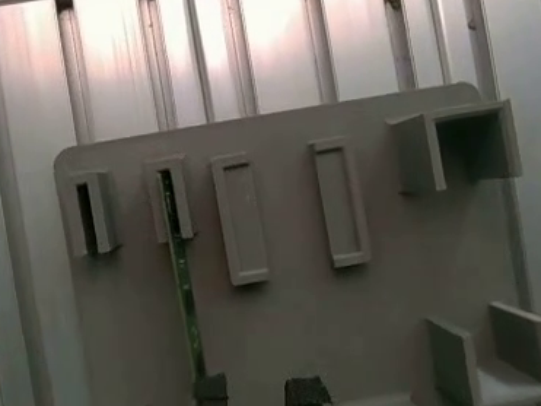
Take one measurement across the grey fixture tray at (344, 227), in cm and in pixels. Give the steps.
Real size ≈ 20.7 cm
Opposite edges: (87, 349), (516, 277)
Apparent size = √((516 − 87)² + (349 − 277)²) = 435 px
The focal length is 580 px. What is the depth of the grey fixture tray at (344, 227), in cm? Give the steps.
Depth = focal length × real size ÷ apparent size = 580 × 20.7 ÷ 435 = 27.6 cm
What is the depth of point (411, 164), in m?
0.26
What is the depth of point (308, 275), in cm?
27.2
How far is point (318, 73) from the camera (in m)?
0.28
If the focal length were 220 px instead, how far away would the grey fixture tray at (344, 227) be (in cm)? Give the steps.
Depth = focal length × real size ÷ apparent size = 220 × 20.7 ÷ 435 = 10.5 cm
